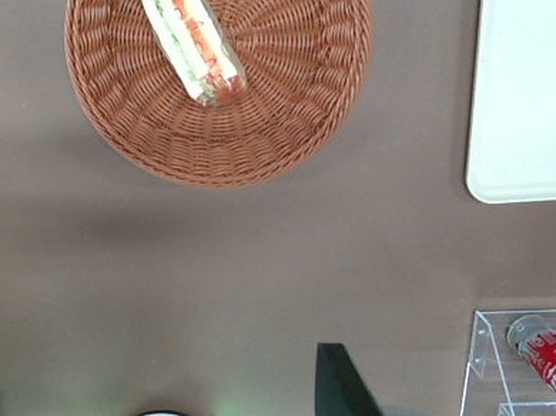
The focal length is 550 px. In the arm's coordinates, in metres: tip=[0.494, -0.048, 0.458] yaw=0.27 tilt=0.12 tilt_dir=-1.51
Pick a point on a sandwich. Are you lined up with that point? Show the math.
Sandwich: at (193, 33)
Going straight down, the gripper lands at: (195, 106)
Offset right in the picture ≈ 0.000 m
Offset up in the picture ≈ 0.080 m
Picture right, in the arm's axes = (cos(yaw), sin(yaw)) = (cos(0.27), sin(0.27)) = (0.964, 0.267)
Picture up, in the arm's axes = (-sin(yaw), cos(yaw)) = (-0.267, 0.964)
Move = offset right · picture right + offset up · picture up = 0.000 · (0.964, 0.267) + 0.080 · (-0.267, 0.964) = (-0.021, 0.077) m
Target = tip + move = (0.494, -0.048) + (-0.021, 0.077) = (0.473, 0.029) m
Length of the move = √((-0.021)² + 0.077²) = 0.080 m
Lined up (within 0.02 m)? 0.080 ≥ 0.02, so no
